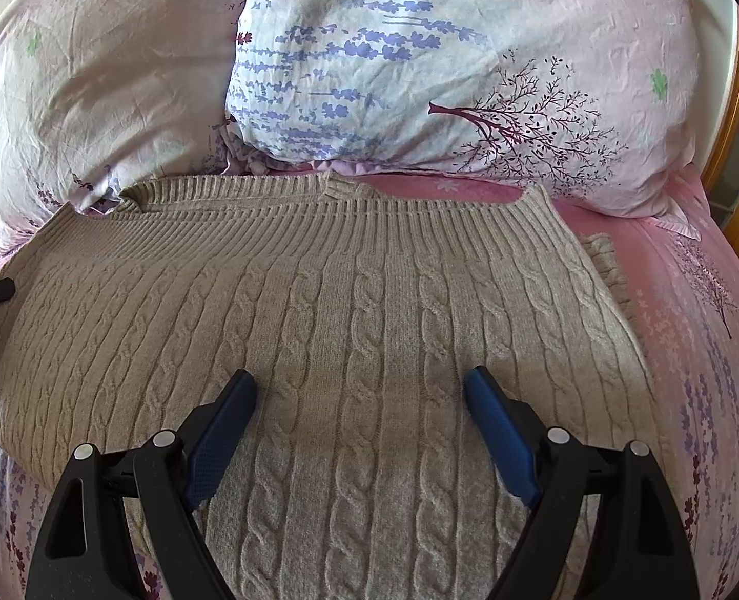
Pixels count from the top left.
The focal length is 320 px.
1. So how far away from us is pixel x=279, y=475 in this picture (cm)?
9.2
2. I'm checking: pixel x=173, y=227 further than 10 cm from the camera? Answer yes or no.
Yes
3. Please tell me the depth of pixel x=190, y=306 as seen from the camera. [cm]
13.2
